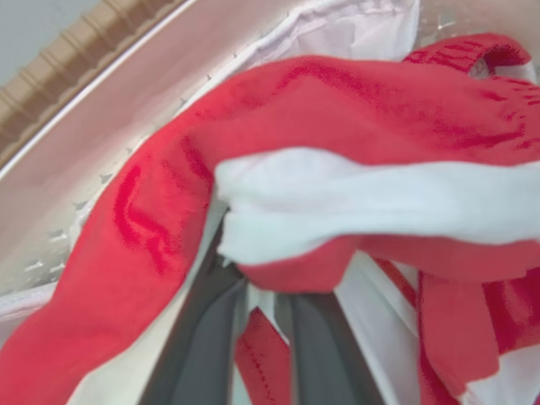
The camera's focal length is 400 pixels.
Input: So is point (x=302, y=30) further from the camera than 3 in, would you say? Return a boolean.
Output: true
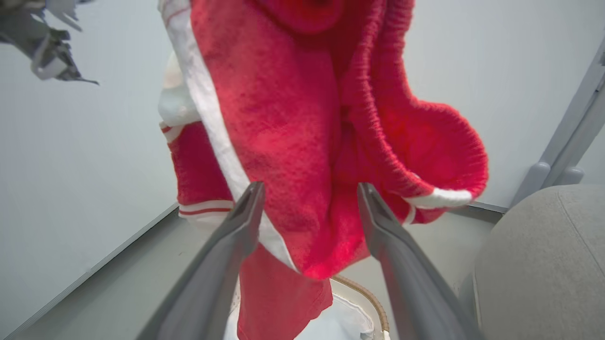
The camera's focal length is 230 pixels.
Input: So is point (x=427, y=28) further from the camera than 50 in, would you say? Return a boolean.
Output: false
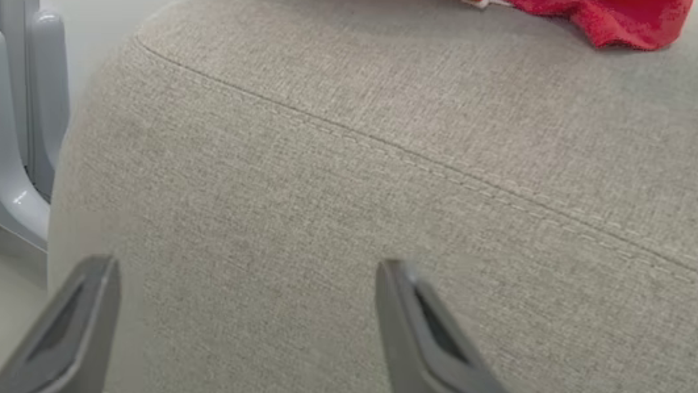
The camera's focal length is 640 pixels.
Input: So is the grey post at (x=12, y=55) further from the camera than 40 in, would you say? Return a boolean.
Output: false
